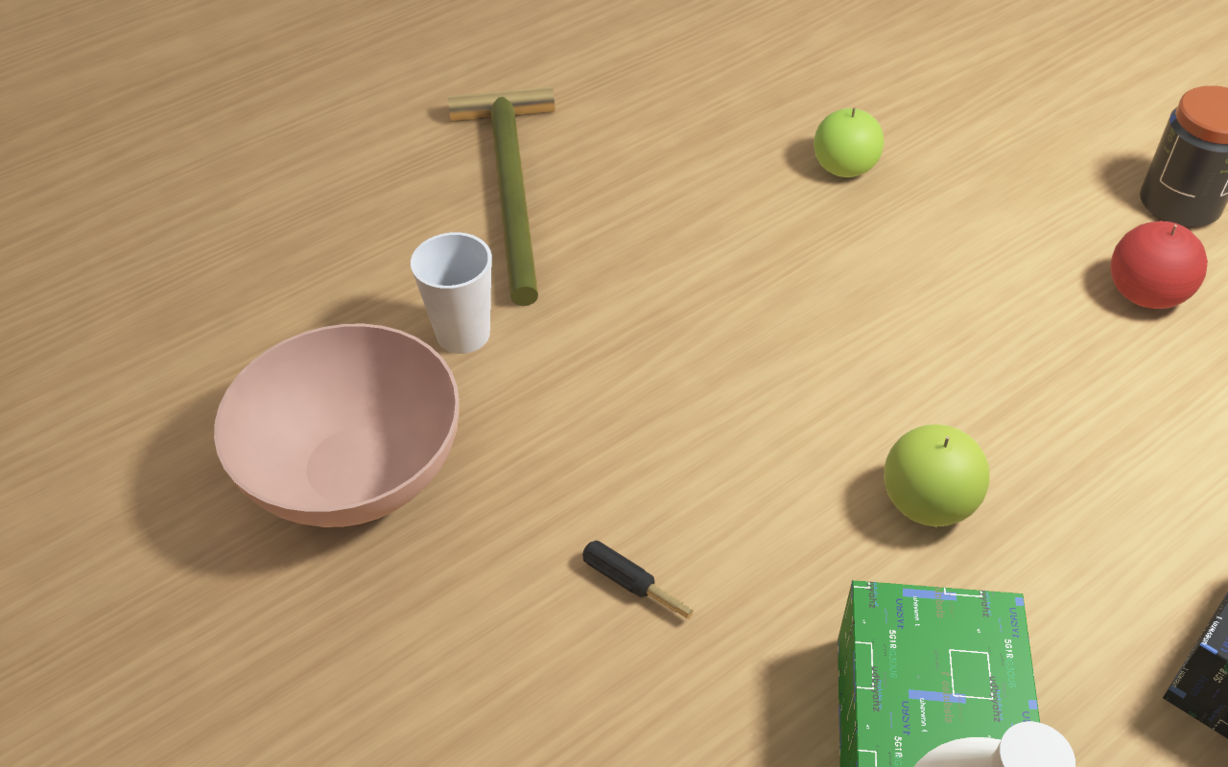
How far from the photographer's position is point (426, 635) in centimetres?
88.8

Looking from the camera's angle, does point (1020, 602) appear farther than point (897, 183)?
No

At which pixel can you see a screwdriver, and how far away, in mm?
(629, 575), 895 mm

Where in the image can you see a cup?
(460,303)

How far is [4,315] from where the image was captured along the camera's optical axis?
1110 millimetres

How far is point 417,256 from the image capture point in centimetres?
102.4

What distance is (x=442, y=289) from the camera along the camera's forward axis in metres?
0.995

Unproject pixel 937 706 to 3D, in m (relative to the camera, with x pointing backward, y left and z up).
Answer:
(-0.757, -0.201, -0.201)

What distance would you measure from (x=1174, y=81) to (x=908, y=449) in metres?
0.667

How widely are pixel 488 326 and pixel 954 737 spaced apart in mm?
527

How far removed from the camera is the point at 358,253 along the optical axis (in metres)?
1.156

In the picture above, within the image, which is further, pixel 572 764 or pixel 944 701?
pixel 572 764

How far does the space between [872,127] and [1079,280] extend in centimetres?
24.2

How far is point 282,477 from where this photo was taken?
3.184 ft

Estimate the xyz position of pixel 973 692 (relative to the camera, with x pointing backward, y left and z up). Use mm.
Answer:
(-762, -225, -194)

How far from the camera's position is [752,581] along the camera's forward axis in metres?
0.912

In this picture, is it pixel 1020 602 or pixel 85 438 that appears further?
pixel 85 438

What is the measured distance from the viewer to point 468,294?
3.303 feet

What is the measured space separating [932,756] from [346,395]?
23.83 inches
